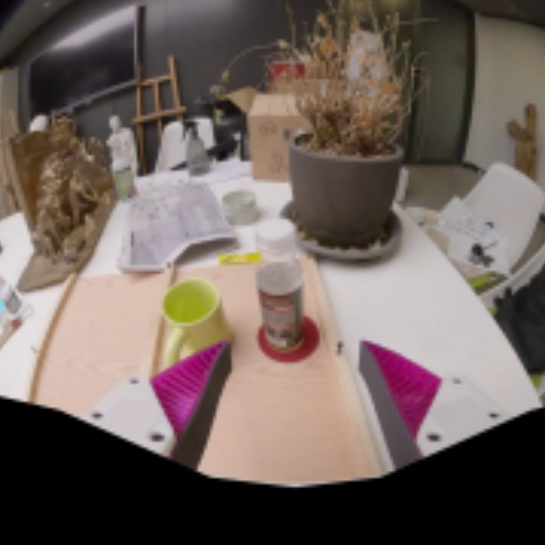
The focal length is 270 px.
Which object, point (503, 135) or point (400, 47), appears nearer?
point (400, 47)

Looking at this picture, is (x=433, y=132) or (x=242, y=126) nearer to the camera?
(x=242, y=126)

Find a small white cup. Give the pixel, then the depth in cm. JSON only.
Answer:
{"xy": [242, 205], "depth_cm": 58.6}

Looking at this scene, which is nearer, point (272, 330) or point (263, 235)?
point (263, 235)

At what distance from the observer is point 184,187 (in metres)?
0.777

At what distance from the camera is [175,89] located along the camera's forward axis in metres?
1.775

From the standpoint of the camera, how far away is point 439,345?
343 millimetres

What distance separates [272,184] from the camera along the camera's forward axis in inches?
31.21

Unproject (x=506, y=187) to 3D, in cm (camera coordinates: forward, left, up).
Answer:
(82.0, -108.9, 36.8)

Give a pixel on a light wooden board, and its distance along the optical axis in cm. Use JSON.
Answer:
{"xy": [108, 336], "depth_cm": 38.9}

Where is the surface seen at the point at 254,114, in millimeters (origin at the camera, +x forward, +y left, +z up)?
(670, 62, 452)

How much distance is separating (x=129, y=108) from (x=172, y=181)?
1.838m

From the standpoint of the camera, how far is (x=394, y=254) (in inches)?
20.25

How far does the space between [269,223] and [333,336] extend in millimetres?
191

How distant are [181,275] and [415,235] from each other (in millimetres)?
525

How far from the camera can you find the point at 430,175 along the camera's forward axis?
2.725m

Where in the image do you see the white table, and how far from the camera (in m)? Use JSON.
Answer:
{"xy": [412, 296], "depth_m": 0.425}

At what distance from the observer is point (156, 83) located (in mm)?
1701

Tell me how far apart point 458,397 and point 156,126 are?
2661mm

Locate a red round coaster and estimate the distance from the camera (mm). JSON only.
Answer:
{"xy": [287, 354], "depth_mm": 362}

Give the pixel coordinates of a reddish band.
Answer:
(281,302)

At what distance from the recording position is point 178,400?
9.6 centimetres

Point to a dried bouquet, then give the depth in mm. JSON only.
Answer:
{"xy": [351, 108], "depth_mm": 410}
